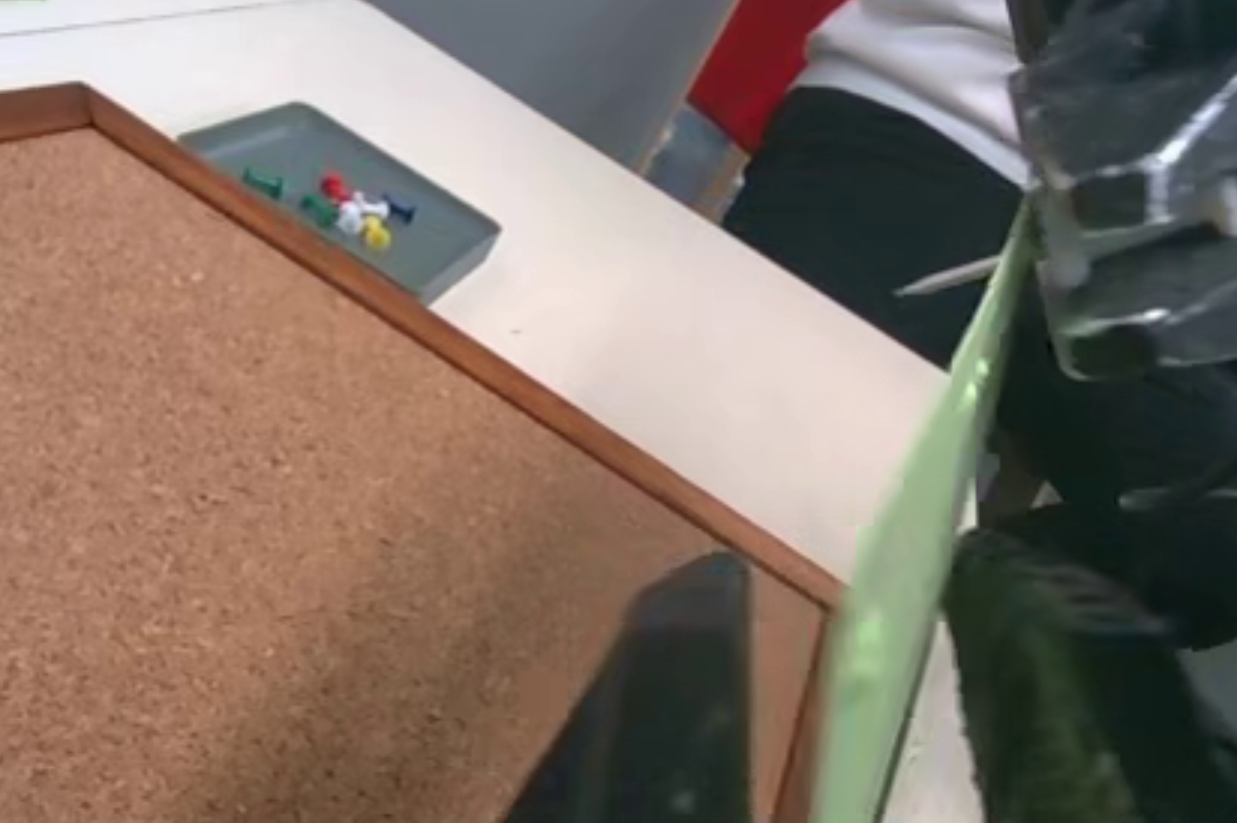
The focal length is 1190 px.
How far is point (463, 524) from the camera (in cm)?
29.3
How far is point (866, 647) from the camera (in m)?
0.089
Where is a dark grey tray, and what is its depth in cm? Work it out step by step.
Location: (295, 145)
Edges: (237, 119), (469, 269)
Apparent size = √((469 - 237)² + (269 - 119)²) = 276 px
Actual size ≈ 9.5 cm
Depth = focal length × actual size / apparent size = 1190 × 9.5 / 276 = 41.0 cm
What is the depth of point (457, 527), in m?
0.292
